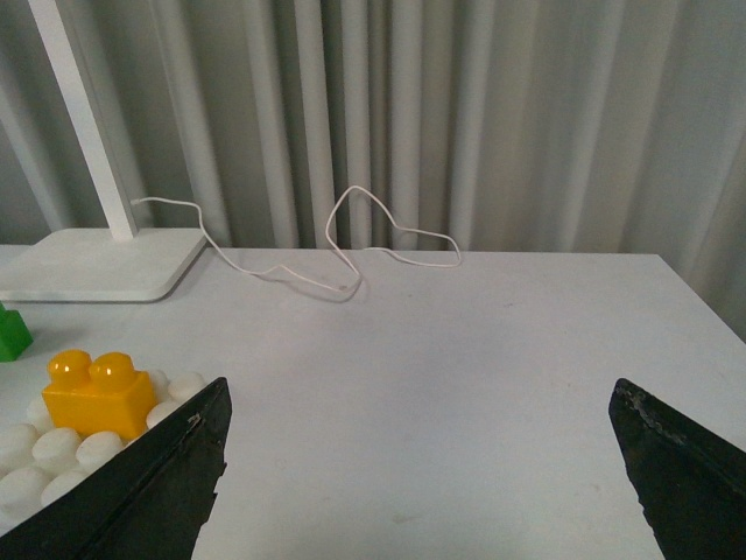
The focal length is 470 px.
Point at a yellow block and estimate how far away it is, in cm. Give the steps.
Pixel: (101, 396)
Edge pixels: (96, 432), (102, 356)
Size in pixels = √((102 − 96)² + (432 − 356)²) = 76 px
Physical size ≈ 5.3 cm
Distance from the camera = focal length × physical size / size in pixels = 470 × 5.3 / 76 = 32.8 cm
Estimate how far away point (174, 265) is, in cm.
52.7
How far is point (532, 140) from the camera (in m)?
0.564
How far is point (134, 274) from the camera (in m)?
0.511
